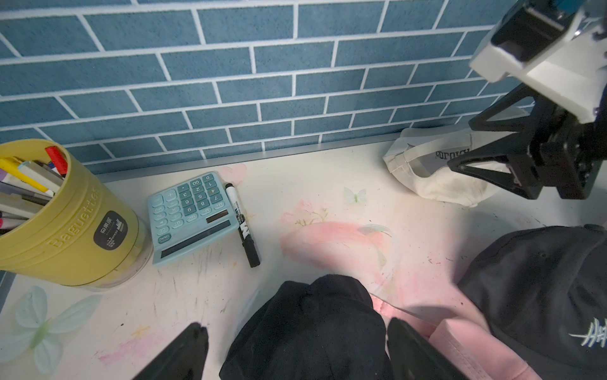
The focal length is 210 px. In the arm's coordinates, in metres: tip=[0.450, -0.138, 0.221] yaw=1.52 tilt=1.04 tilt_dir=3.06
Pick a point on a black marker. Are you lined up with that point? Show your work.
Black marker: at (230, 190)
Where the gripper would land, going straight down: (291, 335)
Error right in the picture ≈ -0.102 m
Error up in the picture ≈ 0.204 m
Picture right, in the arm's axes = (cos(yaw), sin(yaw)) = (cos(1.52), sin(1.52)) = (0.051, 0.999)
Picture up, in the arm's axes = (-sin(yaw), cos(yaw)) = (-0.999, 0.051)
Move = error right * picture right + error up * picture up = -0.102 * (0.051, 0.999) + 0.204 * (-0.999, 0.051) = (-0.209, -0.091) m
New position = tip + move = (0.450, -0.138) + (-0.209, -0.091) = (0.241, -0.229) m
Length of the move = sqrt((-0.209)^2 + (-0.091)^2) = 0.228 m
Lined up (within 0.02 m)? 0.228 >= 0.02, so no
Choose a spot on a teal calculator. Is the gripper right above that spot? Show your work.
Teal calculator: at (193, 215)
Where the gripper would land, going straight down: (291, 335)
Error right in the picture ≈ -0.150 m
Error up in the picture ≈ 0.153 m
Picture right, in the arm's axes = (cos(yaw), sin(yaw)) = (cos(1.52), sin(1.52)) = (0.051, 0.999)
Picture up, in the arm's axes = (-sin(yaw), cos(yaw)) = (-0.999, 0.051)
Move = error right * picture right + error up * picture up = -0.150 * (0.051, 0.999) + 0.153 * (-0.999, 0.051) = (-0.160, -0.142) m
New position = tip + move = (0.450, -0.138) + (-0.160, -0.142) = (0.290, -0.280) m
Length of the move = sqrt((-0.160)^2 + (-0.142)^2) = 0.214 m
Lined up (within 0.02 m)? 0.214 >= 0.02, so no
